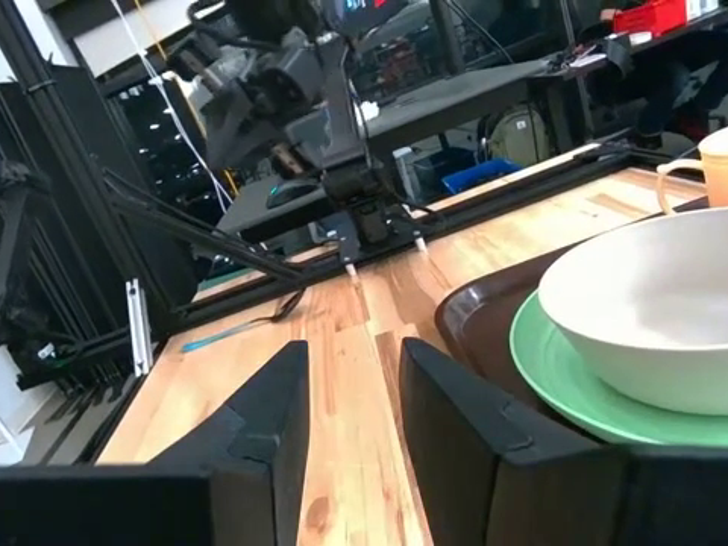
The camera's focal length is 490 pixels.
Measuring x from the photo's centre, increasing to the left, is the green plate seen at (533, 348)'s horizontal error positive or negative?
negative

In which direction, left or right, would the white bowl seen at (662, 294) travel across the frame if it were brought toward the middle?
left

